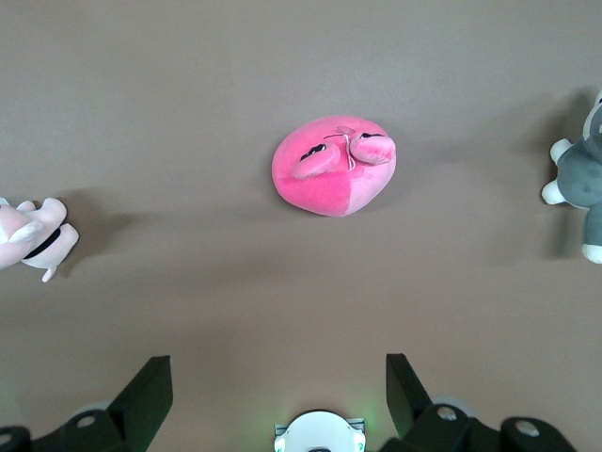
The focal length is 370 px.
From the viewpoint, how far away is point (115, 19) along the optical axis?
1.892 feet

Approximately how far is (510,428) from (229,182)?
1.930 ft

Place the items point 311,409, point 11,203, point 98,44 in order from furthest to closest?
point 311,409 → point 11,203 → point 98,44

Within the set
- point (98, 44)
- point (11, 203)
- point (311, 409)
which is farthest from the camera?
point (311, 409)

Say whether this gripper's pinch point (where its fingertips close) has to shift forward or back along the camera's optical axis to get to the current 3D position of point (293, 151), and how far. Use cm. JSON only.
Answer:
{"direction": "forward", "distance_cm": 36.2}

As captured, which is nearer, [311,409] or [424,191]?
[424,191]

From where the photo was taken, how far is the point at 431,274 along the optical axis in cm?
68.0

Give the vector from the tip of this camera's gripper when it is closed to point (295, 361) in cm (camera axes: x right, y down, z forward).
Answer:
(-0.4, 20.6, 55.8)

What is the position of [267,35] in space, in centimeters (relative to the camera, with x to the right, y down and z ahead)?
(-5.8, -31.0, 58.3)

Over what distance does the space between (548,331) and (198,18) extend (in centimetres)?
85.3

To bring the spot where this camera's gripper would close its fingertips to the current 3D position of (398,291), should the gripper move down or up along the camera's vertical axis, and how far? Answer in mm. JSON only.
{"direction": "down", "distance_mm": 61}

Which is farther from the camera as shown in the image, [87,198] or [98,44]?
[87,198]

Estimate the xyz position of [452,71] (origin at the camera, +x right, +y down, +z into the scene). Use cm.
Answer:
(24.7, -25.7, 59.5)

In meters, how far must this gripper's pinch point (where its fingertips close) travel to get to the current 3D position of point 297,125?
0.51

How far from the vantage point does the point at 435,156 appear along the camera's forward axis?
0.63 metres

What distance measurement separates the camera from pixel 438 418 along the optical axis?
102mm

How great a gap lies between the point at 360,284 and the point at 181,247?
13.38 inches

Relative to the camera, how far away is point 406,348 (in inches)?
28.18

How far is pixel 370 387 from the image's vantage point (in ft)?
2.42

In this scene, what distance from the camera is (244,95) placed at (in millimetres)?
605

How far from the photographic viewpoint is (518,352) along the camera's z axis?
71.7 cm

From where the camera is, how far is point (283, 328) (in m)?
0.70

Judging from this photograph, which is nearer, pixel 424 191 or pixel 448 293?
pixel 424 191

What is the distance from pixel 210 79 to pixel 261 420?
2.195 feet

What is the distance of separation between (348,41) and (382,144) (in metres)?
0.24

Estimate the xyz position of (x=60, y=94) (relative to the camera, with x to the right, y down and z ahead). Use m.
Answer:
(-0.406, -0.222, 0.602)

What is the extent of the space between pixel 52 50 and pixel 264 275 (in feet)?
1.69
